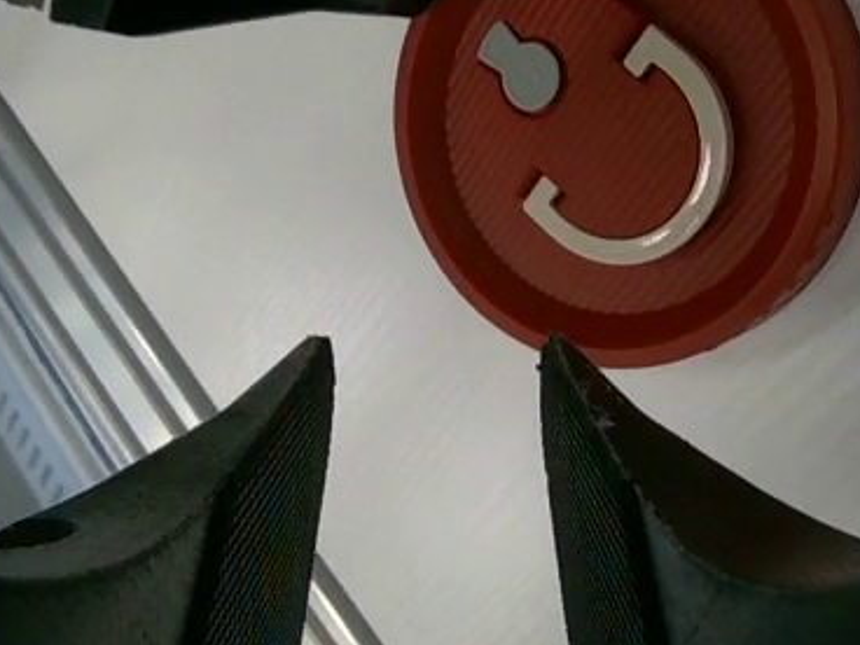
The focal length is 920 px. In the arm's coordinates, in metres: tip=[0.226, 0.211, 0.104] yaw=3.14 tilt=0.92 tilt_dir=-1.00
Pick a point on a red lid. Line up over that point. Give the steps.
Red lid: at (562, 183)
Going straight down, the gripper lands at: (637, 273)
Offset right in the image ≈ -0.018 m
Offset up in the image ≈ 0.021 m
Image right, in the arm's axes = (cos(yaw), sin(yaw)) = (cos(3.14), sin(3.14)) = (-1.000, 0.002)
Image up, in the arm's axes = (-sin(yaw), cos(yaw)) = (-0.002, -1.000)
Move = offset right · image right + offset up · image up = -0.018 · (-1.000, 0.002) + 0.021 · (-0.002, -1.000) = (0.018, -0.021) m
Target = tip + move = (0.226, 0.211) + (0.018, -0.021) = (0.244, 0.190) m
Distance to move = √(0.018² + (-0.021)²) = 0.028 m
Lined up already (within 0.02 m)? 0.028 ≥ 0.02, so no
